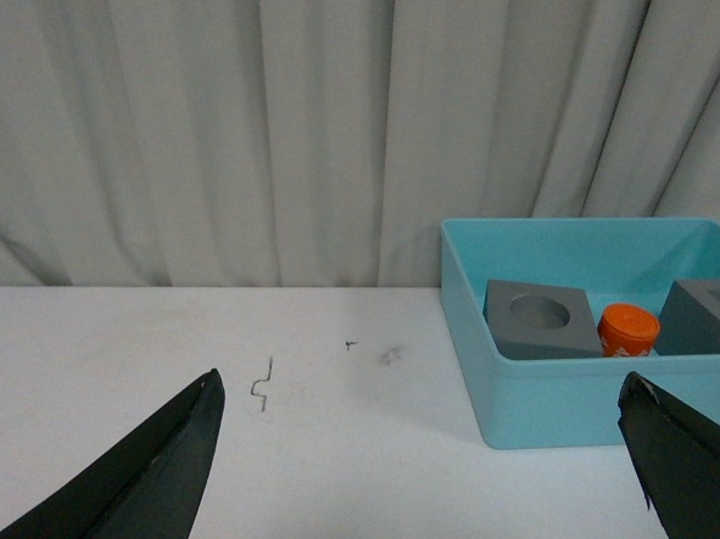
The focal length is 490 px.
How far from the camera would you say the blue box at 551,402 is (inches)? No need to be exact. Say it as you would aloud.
fourteen inches
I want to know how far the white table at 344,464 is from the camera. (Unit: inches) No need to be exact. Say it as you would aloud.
fifteen inches
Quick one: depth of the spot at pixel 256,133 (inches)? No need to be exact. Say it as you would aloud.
nineteen inches
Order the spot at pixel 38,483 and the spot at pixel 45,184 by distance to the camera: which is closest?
the spot at pixel 38,483
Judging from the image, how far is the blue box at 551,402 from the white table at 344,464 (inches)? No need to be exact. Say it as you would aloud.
seven inches
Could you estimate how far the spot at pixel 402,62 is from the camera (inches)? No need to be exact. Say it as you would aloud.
seventeen inches
